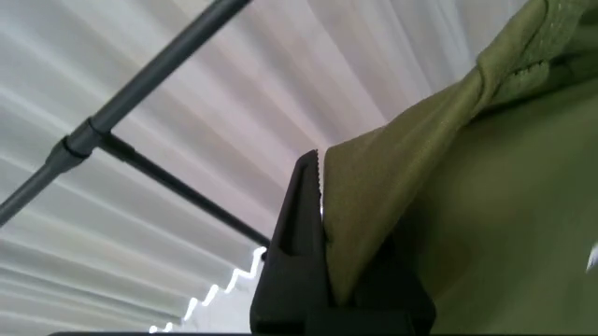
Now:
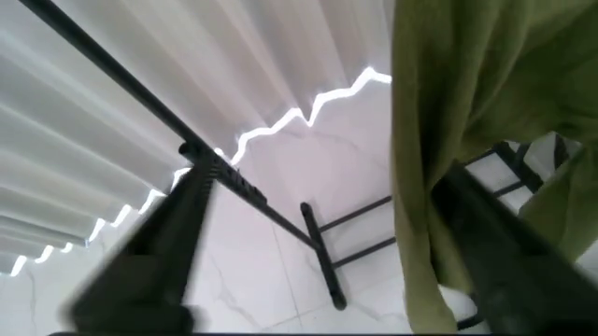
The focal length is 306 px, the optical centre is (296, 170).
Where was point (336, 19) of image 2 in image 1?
[385, 100]
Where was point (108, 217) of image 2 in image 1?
[199, 296]
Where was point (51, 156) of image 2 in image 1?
[156, 248]
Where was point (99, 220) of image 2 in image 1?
[192, 300]
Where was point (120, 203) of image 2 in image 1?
[207, 283]
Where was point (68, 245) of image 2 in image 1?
[168, 324]
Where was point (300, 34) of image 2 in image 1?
[353, 118]
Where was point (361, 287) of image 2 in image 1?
out of view
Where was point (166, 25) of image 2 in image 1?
[240, 133]
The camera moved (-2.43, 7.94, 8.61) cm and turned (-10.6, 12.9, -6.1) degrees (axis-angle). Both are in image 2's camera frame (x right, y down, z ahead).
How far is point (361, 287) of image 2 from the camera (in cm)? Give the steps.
Same point in image 1: out of view, so can't triangulate
Depth by eye ≈ 100.3 cm
